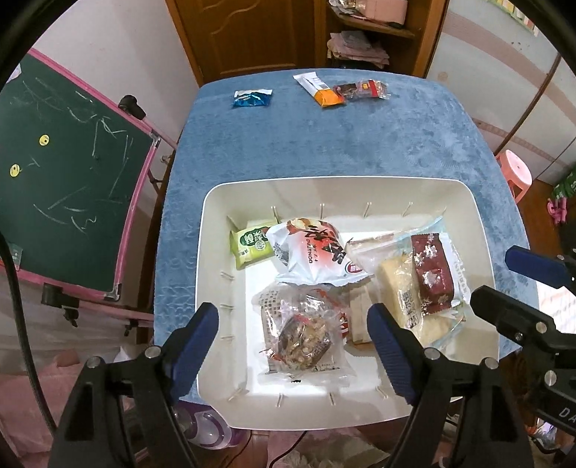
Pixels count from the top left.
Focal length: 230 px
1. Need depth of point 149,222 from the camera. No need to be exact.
101 centimetres
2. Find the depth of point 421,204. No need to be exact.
27 centimetres
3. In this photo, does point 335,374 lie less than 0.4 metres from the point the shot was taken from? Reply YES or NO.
YES
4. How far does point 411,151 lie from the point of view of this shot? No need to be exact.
34 centimetres
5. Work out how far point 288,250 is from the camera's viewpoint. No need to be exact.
24 centimetres
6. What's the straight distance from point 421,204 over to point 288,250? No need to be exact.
19 centimetres
